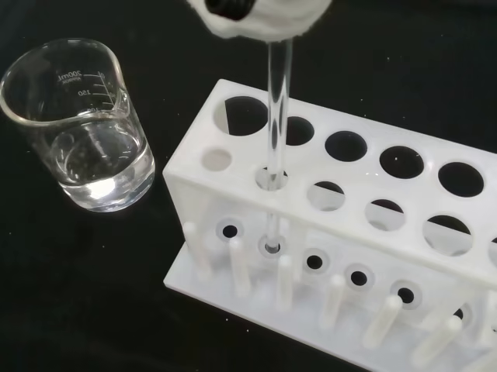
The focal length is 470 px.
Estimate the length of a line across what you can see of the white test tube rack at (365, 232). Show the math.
True size: about 13.2 cm
Edge pixels: (309, 345), (371, 120)
Size in the image = sqrt((371 - 309)^2 + (345 - 120)^2) = 233 px
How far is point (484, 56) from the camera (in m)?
0.394
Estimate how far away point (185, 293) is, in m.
0.295
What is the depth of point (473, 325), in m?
0.272
